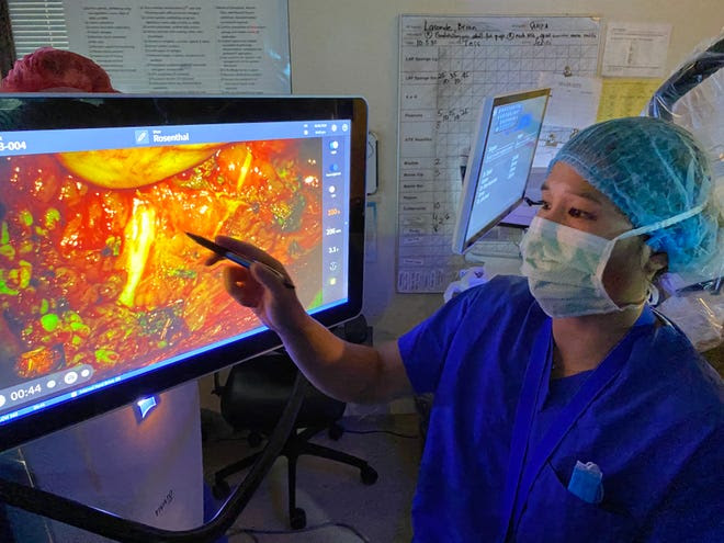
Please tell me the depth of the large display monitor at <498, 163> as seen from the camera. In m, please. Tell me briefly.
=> Approximately 1.62m.
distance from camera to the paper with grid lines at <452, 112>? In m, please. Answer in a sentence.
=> It's 2.09m away.
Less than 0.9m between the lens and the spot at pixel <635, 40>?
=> No.
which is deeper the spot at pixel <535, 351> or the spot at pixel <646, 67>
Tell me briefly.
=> the spot at pixel <646, 67>
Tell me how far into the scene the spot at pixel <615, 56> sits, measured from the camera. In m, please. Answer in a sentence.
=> It's 2.07m away.
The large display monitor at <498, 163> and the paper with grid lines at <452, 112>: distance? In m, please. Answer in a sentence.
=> It comes to 0.53m.
